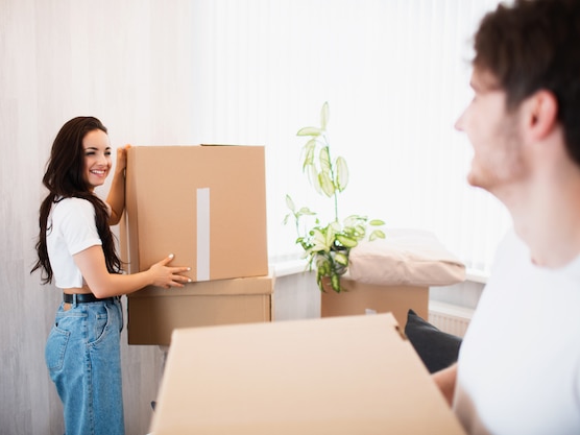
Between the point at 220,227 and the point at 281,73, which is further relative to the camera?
the point at 281,73

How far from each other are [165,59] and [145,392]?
1.44 m

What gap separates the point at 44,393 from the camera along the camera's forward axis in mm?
1933

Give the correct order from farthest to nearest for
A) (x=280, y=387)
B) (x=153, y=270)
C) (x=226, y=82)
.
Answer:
(x=226, y=82), (x=153, y=270), (x=280, y=387)

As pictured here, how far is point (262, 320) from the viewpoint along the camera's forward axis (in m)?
1.61

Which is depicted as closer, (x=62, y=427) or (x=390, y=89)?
(x=62, y=427)

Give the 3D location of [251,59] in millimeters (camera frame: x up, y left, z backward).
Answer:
(724, 175, -2242)

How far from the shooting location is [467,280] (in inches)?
95.0

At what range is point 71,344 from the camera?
1.51 m

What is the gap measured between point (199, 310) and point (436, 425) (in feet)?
3.89

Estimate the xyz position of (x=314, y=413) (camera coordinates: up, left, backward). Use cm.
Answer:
(-21, -3, -52)

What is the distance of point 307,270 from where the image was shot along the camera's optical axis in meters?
2.50

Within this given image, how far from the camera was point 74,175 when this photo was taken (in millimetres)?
1545

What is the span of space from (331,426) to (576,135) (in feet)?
1.50

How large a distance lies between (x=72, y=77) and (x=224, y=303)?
3.41 feet

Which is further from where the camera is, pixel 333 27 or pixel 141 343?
pixel 333 27

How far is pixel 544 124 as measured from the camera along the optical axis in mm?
616

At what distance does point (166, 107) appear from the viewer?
81.1 inches

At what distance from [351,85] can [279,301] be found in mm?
1173

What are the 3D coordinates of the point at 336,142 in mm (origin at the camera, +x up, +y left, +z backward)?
(391, -241, -2535)

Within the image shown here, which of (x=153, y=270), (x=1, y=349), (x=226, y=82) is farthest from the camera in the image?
(x=226, y=82)

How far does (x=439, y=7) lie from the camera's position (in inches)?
92.0

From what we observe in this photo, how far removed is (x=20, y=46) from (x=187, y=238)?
0.96 metres
